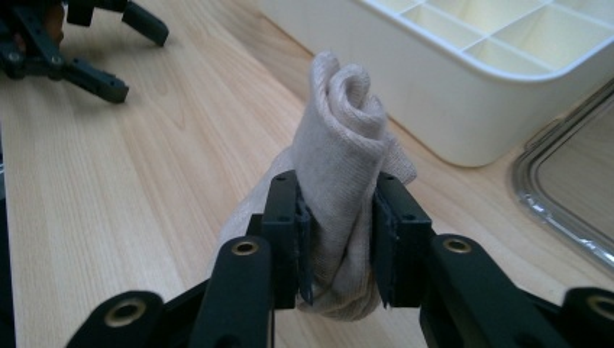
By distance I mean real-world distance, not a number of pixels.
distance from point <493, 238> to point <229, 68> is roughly 24.2 centimeters
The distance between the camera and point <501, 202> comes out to 18.7 centimeters.
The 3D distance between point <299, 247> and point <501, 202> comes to 16.1 centimeters.
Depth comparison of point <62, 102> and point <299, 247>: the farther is point <62, 102>.
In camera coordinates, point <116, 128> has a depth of 24.9 centimeters.
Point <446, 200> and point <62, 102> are 32.0 centimeters apart.
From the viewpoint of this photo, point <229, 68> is 28.2 centimeters away.
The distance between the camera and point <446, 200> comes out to 19.0 centimeters.
